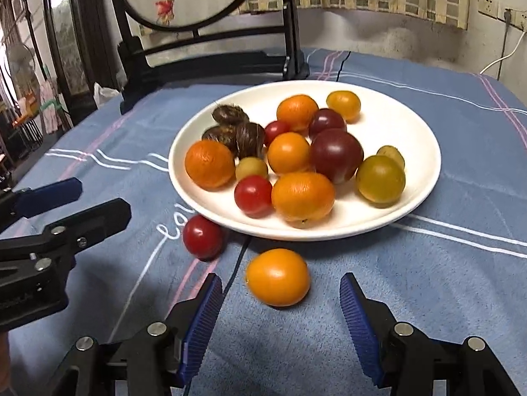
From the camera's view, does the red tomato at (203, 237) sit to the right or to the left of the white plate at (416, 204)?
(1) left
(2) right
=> 1
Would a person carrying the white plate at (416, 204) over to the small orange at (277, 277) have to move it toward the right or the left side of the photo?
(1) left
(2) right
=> 1
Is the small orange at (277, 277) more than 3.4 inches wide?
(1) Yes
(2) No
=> 2
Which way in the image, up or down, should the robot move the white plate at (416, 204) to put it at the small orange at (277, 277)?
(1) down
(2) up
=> 1
